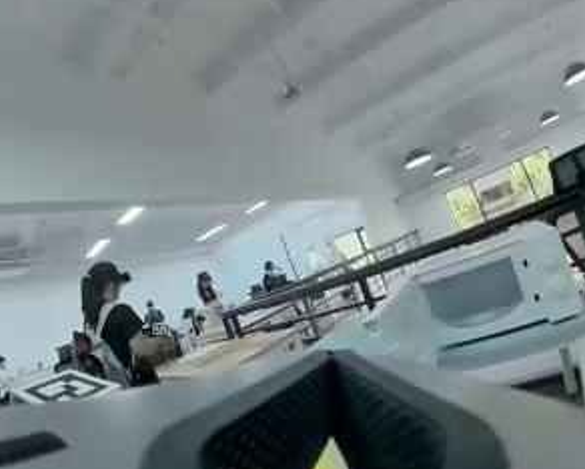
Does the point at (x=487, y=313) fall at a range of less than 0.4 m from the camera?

No.

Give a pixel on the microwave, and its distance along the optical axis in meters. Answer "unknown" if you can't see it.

(x=497, y=281), 0.76 m

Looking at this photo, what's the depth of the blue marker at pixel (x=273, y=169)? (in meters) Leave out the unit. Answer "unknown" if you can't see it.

unknown

